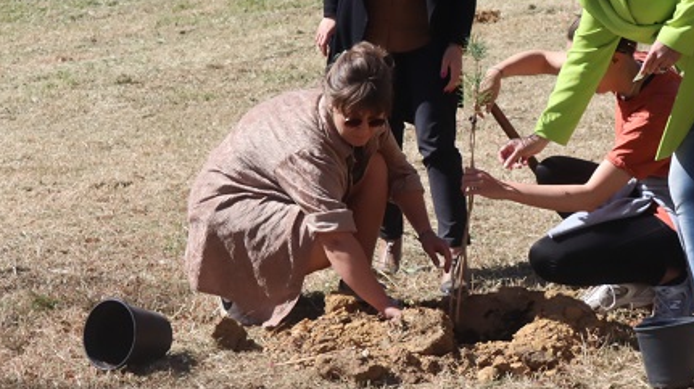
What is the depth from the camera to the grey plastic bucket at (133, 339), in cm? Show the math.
Edges: (82, 334), (172, 334)
Physical size across the line of sight ≈ 27.1 cm
Apparent size = 172 - 82 = 90 px
Focal length ≈ 1470 px
Depth = focal length * physical size / apparent size = 1470 * 27.1 / 90 = 442.6 cm
